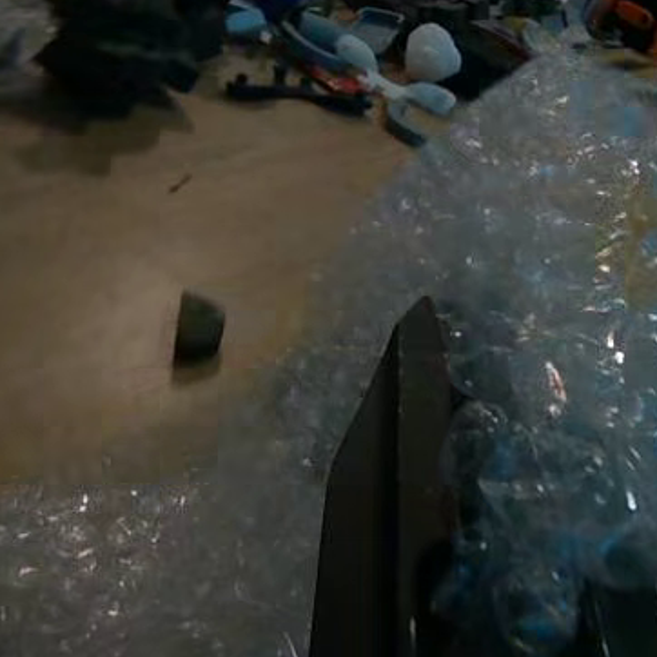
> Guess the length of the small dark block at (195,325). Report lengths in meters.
I'd say 0.025 meters.
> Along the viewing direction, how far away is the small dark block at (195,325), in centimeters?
Roughly 28.5 centimeters.
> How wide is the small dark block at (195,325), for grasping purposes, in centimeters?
It's about 1.8 centimeters across.
